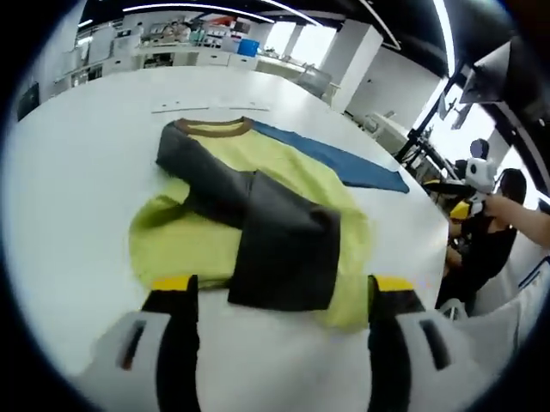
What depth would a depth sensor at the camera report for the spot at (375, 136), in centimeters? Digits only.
221.1
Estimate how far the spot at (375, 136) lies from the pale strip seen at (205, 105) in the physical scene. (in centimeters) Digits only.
248.6
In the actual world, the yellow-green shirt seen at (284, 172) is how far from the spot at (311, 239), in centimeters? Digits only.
13.4
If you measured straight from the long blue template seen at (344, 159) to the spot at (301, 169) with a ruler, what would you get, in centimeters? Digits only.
15.9
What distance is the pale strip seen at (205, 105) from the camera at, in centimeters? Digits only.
34.8
